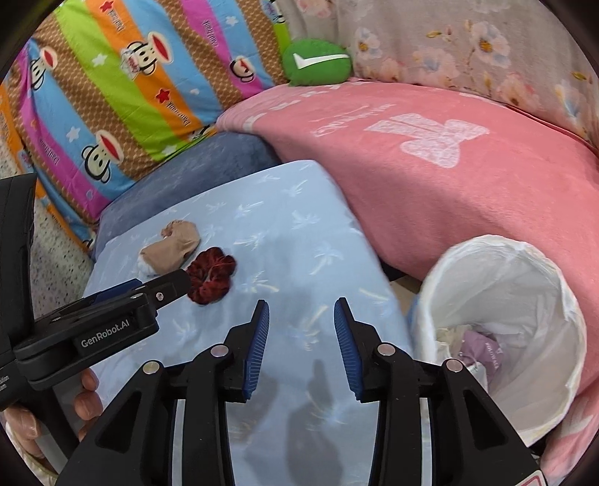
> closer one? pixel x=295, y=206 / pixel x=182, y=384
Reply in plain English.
Looking at pixel x=295, y=206 and pixel x=182, y=384, what sits nearer the lens is pixel x=182, y=384.
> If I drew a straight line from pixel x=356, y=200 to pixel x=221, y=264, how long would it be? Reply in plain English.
Measured in 3D, the distance from pixel x=356, y=200 to pixel x=221, y=264 is 0.30 m.
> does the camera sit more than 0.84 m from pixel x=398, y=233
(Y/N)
N
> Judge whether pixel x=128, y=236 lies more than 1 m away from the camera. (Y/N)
N
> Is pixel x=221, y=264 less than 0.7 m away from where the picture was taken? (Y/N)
Y
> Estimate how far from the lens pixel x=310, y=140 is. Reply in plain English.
The camera sees pixel x=310, y=140 at a depth of 0.48 m.
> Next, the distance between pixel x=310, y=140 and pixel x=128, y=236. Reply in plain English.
Taking depth into account, pixel x=310, y=140 and pixel x=128, y=236 are 0.52 m apart.
